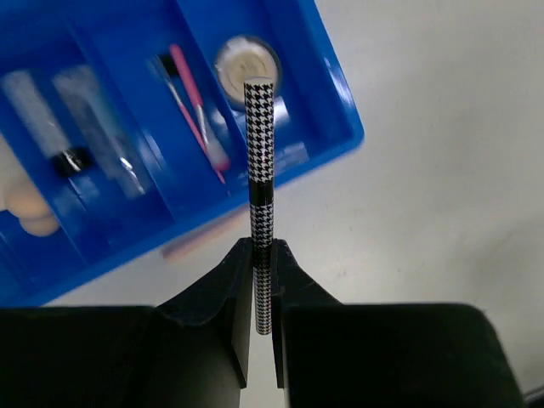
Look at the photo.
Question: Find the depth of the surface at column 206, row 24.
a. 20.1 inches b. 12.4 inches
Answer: b

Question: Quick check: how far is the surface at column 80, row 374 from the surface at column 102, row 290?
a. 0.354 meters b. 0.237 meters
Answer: a

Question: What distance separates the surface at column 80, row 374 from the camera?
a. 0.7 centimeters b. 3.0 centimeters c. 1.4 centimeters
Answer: b

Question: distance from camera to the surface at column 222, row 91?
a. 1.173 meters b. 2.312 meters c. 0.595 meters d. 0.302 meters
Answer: d

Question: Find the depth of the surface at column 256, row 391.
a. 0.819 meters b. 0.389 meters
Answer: b

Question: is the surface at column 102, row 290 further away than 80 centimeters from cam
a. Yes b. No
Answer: b

